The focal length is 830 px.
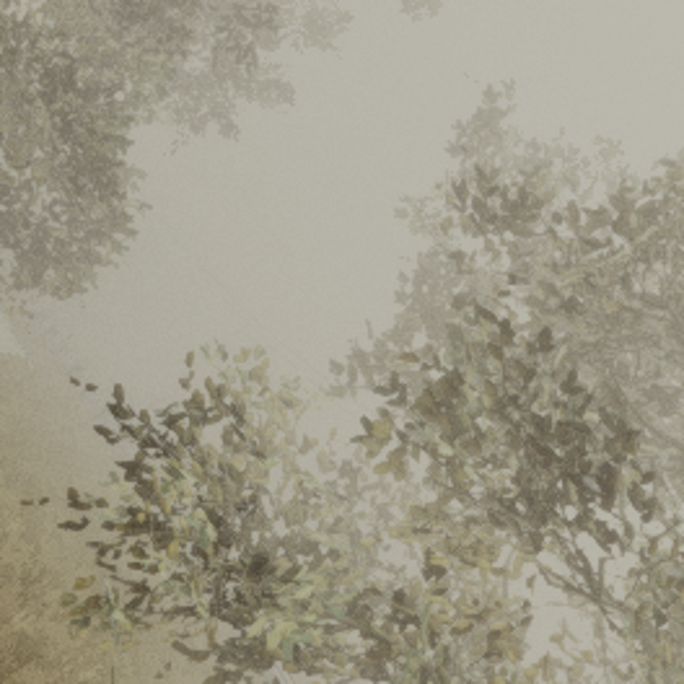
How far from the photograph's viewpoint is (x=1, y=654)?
8389 millimetres

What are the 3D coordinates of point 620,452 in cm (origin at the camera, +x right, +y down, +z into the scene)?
(191, 73, 622)

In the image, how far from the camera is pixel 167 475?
620cm

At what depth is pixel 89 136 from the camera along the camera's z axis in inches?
432

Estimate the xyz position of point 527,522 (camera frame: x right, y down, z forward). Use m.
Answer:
(1.30, 1.27, 6.43)

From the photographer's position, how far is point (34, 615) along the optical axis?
390 inches

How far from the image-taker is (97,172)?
12.1 metres

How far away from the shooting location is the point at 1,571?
10173 millimetres

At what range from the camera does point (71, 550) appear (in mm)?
14545

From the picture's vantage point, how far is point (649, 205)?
7.14 metres

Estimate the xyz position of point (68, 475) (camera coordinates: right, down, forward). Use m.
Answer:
(-6.71, 3.14, 19.87)

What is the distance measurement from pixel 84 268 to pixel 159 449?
10764 millimetres

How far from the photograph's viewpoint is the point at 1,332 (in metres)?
32.3
